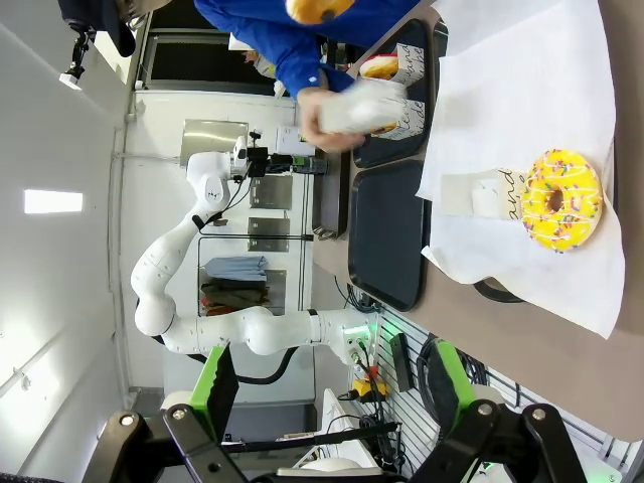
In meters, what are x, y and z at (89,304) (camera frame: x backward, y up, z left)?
(-3.203, -0.576, 2.419)

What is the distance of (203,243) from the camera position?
458.3cm

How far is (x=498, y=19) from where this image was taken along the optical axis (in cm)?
35.6

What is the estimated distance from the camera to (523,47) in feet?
1.076

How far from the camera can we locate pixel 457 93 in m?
0.443

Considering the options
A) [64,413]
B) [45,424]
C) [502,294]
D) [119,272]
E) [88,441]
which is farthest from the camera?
[119,272]

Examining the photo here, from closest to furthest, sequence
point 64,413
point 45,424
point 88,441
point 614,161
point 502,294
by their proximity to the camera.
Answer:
point 614,161, point 502,294, point 45,424, point 64,413, point 88,441

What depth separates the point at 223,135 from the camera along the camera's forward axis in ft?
14.917

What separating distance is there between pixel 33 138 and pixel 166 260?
238.0 centimetres

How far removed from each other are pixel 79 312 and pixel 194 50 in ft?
12.503

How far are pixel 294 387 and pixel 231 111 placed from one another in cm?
393.7

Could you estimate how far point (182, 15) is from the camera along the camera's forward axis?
4.325 meters

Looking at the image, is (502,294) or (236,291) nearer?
(502,294)

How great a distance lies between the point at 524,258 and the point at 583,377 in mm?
145

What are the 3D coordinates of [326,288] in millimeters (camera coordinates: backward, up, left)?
(-4370, -476, -46)

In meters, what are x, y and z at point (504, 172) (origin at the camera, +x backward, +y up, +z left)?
(-0.338, 0.078, -0.187)

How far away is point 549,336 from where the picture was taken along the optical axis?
32.1 centimetres

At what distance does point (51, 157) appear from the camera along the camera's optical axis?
8.019 ft

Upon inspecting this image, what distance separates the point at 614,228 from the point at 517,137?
0.159 metres

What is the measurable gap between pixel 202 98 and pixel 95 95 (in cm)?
159.2

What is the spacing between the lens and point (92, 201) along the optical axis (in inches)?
131.82

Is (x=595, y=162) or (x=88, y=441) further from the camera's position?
(x=88, y=441)

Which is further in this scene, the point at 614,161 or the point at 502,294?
the point at 502,294
